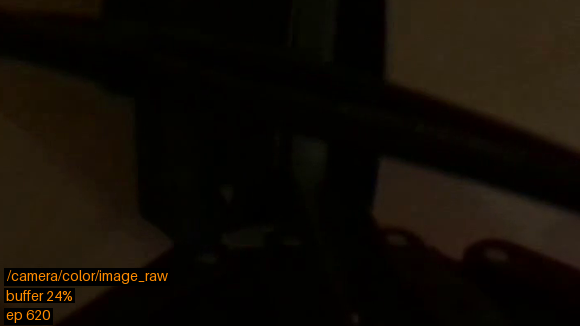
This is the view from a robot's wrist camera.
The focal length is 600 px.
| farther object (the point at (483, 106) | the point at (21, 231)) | point at (483, 106) |
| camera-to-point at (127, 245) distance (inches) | 11.2 |
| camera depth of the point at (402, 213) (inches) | 13.0 |
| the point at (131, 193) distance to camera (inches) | 10.9 |
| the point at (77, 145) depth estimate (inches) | 10.3 |
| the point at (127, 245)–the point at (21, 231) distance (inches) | 2.0 |
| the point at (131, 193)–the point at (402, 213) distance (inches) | 5.7 |
